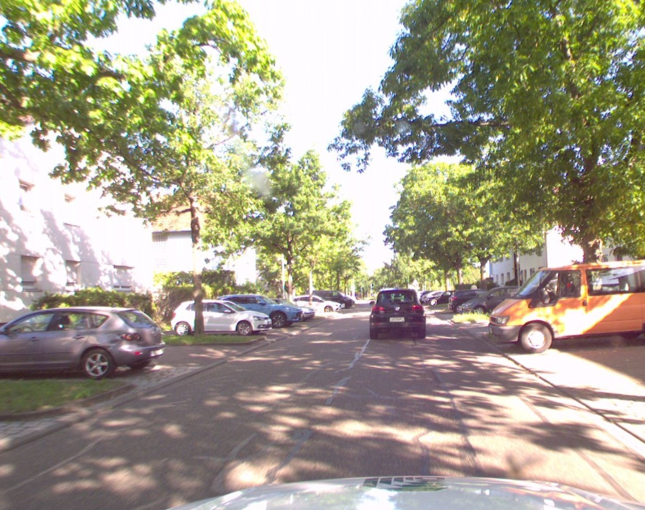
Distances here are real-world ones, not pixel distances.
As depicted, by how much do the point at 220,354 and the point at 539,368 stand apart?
28.5ft

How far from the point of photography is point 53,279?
70.8ft

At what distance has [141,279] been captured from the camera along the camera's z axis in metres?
28.6

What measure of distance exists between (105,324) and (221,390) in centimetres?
351

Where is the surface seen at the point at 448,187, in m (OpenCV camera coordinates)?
(8.56, -4.46, 32.66)

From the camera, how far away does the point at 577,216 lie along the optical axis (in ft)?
43.3

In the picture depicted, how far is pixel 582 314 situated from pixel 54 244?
65.2 feet

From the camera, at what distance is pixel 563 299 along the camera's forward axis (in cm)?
1090

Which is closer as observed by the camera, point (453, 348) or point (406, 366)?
point (406, 366)

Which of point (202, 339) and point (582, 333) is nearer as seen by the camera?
point (582, 333)

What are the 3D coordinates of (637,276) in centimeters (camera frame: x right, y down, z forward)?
(844, 53, 1220)

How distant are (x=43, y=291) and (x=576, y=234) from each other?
19499 millimetres

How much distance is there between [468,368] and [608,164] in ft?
23.2

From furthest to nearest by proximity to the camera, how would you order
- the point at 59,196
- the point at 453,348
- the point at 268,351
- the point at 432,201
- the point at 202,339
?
the point at 432,201 > the point at 59,196 > the point at 202,339 > the point at 268,351 > the point at 453,348

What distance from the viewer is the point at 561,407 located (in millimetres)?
5916

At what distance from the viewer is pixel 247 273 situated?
159ft

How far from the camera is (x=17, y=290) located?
1967 centimetres

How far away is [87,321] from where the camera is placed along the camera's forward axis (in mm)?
10891

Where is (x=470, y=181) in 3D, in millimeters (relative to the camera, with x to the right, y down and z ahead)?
(5843, -2830, 18973)

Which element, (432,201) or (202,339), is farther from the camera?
(432,201)

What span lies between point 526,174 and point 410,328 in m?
5.64

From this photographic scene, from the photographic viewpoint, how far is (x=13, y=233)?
775 inches

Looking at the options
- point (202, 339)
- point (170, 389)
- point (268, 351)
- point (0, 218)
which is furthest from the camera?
point (0, 218)
